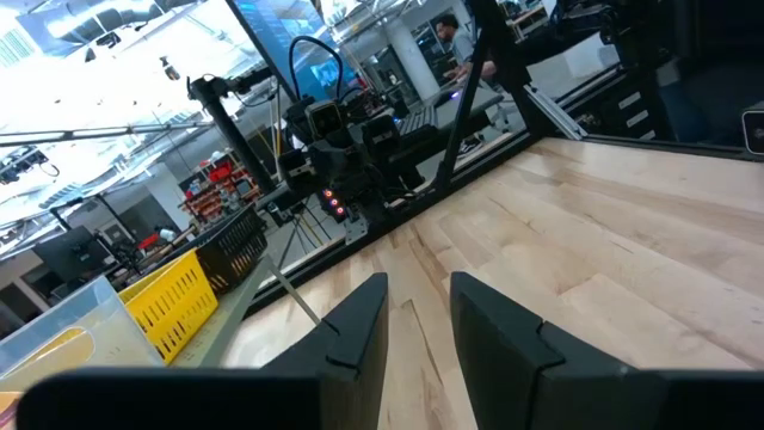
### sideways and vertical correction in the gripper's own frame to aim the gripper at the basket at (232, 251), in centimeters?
Left: 17.1 centimeters and down: 11.3 centimeters.

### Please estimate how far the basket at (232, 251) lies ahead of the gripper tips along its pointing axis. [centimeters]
26.7 centimeters.

